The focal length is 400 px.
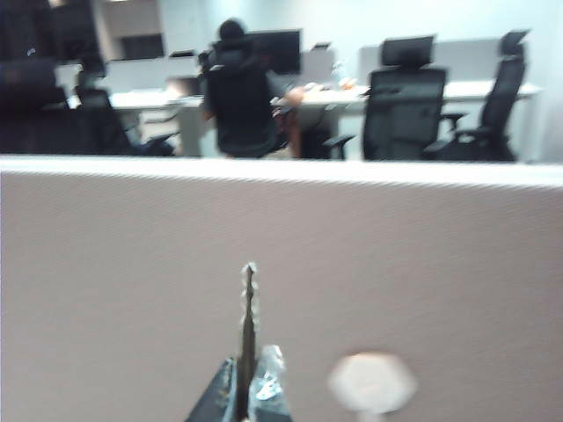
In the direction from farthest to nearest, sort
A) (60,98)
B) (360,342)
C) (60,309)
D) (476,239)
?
(60,98) → (60,309) → (360,342) → (476,239)

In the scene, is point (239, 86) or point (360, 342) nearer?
point (360, 342)

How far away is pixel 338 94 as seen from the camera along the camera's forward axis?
3168 millimetres

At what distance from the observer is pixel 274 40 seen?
3.065m

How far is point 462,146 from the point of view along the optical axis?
2.363m

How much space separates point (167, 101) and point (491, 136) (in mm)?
2317

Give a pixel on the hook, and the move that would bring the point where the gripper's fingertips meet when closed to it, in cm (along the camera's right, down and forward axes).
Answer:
(372,383), offset (4.5, 3.7, 7.5)

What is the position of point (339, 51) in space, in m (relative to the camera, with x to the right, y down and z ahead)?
(0.453, -1.342, 3.400)

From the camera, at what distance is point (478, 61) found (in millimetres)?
2869

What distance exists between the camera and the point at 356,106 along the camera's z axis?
3026mm

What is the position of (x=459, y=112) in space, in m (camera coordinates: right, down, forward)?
(1.107, -0.625, 2.572)

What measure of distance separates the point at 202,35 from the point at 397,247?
4.225 metres

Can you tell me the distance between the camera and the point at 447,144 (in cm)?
236.4

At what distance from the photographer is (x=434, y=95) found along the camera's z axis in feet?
7.593

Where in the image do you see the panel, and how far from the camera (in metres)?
(133, 290), 0.190 metres

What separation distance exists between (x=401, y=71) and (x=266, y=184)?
2427 millimetres

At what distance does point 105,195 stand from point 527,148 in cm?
328.7

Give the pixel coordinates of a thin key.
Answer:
(250, 326)

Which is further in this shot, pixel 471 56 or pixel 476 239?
pixel 471 56

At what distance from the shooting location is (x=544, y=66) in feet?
9.687
